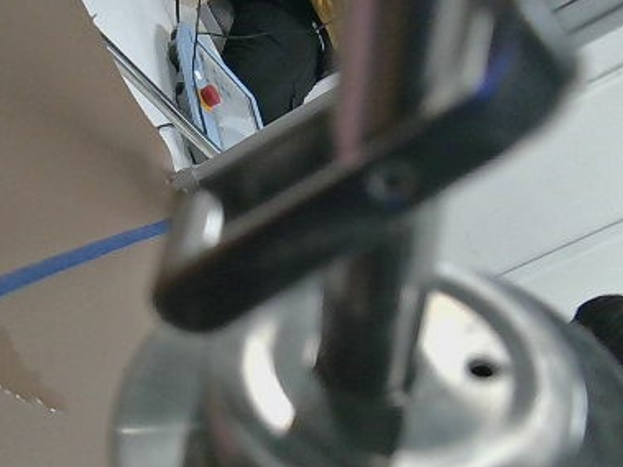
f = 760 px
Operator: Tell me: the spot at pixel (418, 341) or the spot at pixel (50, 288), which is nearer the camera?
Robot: the spot at pixel (418, 341)
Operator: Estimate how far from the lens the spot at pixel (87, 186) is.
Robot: around 509mm
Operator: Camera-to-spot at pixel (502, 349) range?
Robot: around 134mm
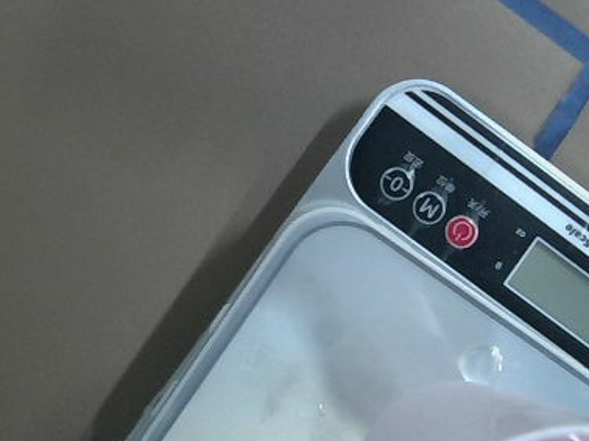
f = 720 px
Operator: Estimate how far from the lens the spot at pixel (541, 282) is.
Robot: around 259mm
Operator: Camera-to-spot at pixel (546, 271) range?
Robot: around 259mm
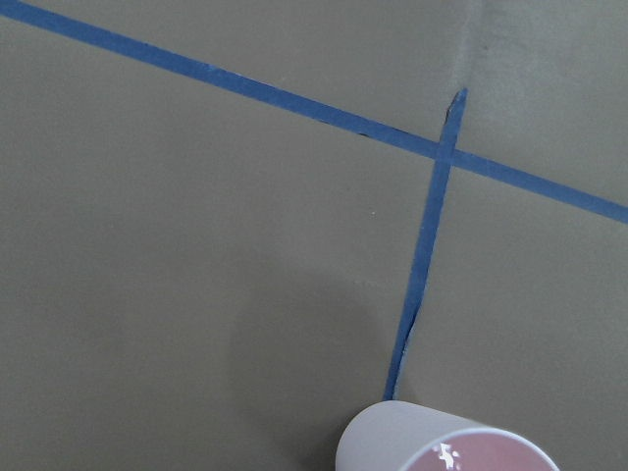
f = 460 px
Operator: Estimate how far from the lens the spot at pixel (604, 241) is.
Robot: around 268mm
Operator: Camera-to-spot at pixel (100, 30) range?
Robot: around 226mm
